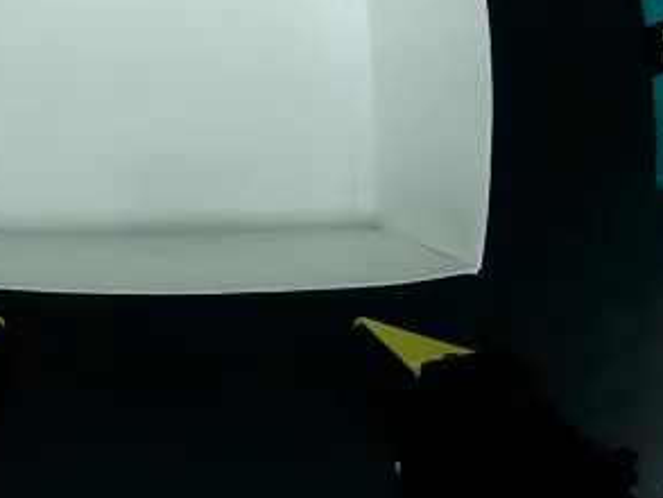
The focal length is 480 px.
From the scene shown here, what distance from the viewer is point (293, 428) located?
40.1 centimetres

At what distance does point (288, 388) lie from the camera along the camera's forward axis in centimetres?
39.1

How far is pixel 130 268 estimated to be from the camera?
0.770ft

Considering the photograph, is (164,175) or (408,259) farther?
(164,175)

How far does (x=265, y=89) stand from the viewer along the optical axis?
1.095ft

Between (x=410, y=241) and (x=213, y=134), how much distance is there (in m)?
0.158

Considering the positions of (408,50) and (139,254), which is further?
(408,50)

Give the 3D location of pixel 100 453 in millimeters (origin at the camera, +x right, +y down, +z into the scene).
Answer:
(-180, 187, 353)

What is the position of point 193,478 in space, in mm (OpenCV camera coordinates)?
(-105, 211, 384)

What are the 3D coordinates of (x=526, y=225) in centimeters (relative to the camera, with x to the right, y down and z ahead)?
(19.0, -1.3, 43.7)

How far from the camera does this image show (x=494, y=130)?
0.405 meters

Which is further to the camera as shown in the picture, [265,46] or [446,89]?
[265,46]

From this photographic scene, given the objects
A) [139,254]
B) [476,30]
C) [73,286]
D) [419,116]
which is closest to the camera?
[73,286]

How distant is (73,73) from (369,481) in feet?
1.484

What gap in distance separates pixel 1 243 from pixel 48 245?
1.36 inches

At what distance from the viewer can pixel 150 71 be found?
11.99 inches

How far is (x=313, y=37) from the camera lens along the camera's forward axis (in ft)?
1.105

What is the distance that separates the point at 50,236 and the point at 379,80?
10.53 inches

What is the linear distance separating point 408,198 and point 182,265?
16.0cm

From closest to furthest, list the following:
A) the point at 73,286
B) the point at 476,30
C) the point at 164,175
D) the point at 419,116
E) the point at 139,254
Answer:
the point at 73,286 < the point at 476,30 < the point at 139,254 < the point at 419,116 < the point at 164,175

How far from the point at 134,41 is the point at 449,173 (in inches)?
9.20

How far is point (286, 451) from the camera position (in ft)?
1.326

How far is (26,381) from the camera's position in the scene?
1.057 ft
